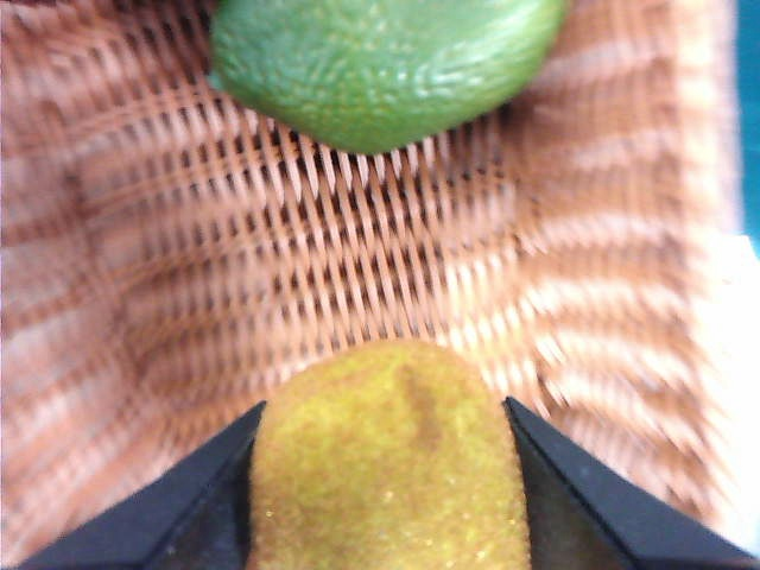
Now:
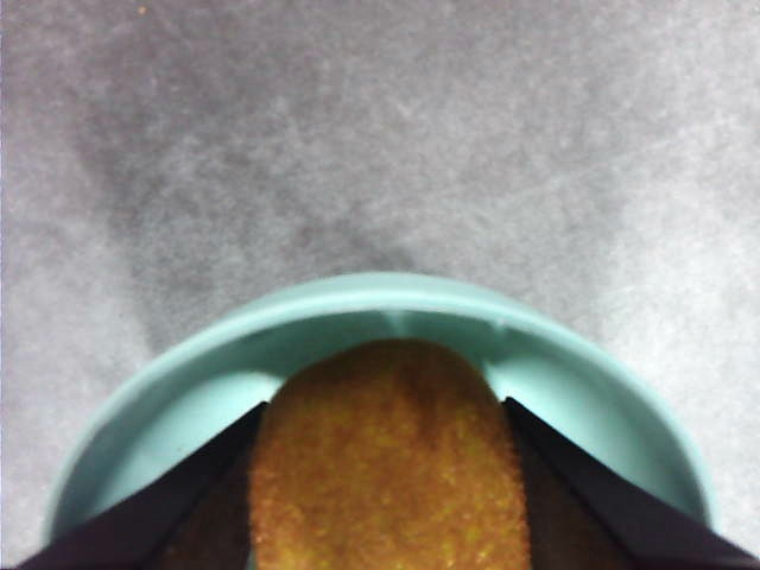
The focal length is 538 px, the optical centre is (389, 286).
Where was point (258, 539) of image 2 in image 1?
moved
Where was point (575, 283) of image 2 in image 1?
out of view
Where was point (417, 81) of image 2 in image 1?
out of view
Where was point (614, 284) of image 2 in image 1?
out of view
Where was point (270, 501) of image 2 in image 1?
moved
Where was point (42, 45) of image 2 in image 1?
out of view
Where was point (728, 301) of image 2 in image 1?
out of view
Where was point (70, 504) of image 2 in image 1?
out of view
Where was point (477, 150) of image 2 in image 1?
out of view
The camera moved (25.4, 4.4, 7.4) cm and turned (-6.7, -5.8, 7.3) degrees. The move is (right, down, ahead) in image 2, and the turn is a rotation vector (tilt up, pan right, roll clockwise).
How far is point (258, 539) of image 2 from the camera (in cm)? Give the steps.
Same point in image 1: it moved, so can't triangulate
Estimated depth: about 9.4 cm
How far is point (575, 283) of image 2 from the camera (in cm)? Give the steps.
Same point in image 1: out of view, so can't triangulate
Estimated depth: about 14.3 cm
